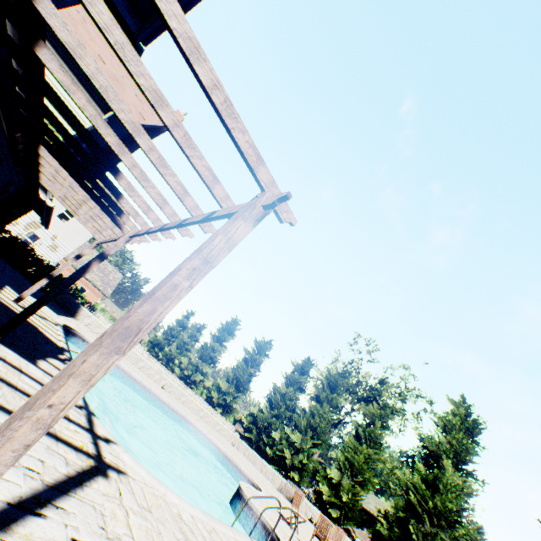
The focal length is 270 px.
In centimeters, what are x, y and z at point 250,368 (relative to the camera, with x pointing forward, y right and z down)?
(3356, -246, 1211)

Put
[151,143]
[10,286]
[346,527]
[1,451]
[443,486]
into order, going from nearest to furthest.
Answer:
[1,451] → [151,143] → [10,286] → [443,486] → [346,527]

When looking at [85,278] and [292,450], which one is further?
[85,278]

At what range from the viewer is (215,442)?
17672 mm

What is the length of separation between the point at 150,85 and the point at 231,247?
5.82ft

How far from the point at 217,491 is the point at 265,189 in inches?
740

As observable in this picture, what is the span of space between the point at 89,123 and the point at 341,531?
18.8m

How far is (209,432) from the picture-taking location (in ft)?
63.1

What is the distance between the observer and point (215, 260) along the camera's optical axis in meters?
2.09

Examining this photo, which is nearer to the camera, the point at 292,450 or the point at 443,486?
the point at 443,486

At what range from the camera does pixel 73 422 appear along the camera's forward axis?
427 centimetres

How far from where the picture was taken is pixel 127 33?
523 cm

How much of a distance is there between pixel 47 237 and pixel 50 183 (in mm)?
19552

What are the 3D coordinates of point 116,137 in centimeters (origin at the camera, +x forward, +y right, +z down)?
(375, -214, -185)

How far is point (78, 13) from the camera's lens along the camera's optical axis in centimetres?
1109

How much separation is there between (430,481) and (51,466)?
2395 cm

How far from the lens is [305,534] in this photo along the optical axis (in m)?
12.0

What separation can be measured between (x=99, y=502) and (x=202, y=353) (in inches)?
1556

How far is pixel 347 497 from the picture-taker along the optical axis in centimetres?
1997

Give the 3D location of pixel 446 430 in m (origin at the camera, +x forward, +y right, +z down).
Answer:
(20.92, 13.63, 12.39)

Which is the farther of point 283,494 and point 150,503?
point 283,494

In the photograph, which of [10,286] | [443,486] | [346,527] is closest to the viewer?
[10,286]

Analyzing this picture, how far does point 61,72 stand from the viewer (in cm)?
335
